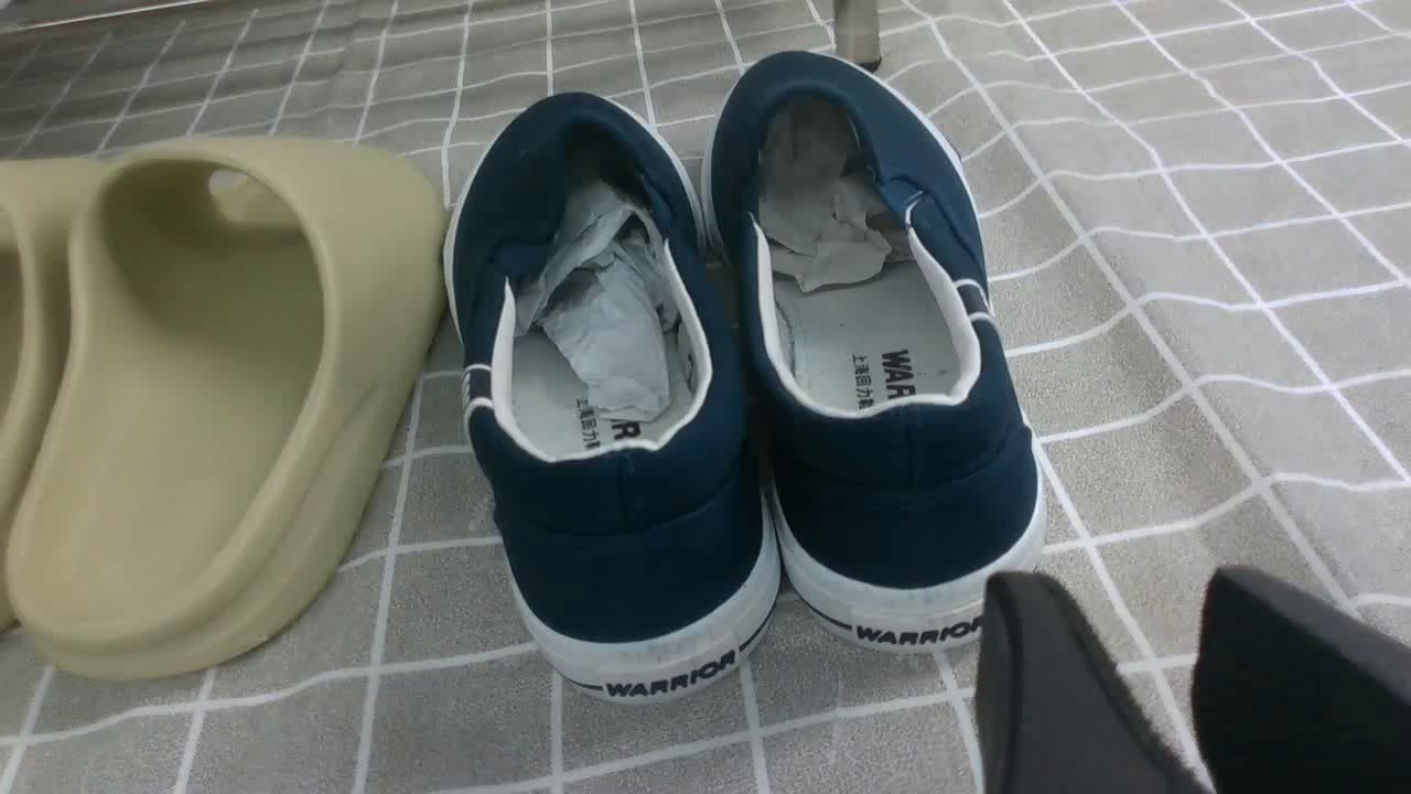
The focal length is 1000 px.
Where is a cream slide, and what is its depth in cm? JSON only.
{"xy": [257, 285], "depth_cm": 38.1}
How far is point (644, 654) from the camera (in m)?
0.23
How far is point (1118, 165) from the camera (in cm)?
39.2
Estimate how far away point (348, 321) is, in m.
0.32
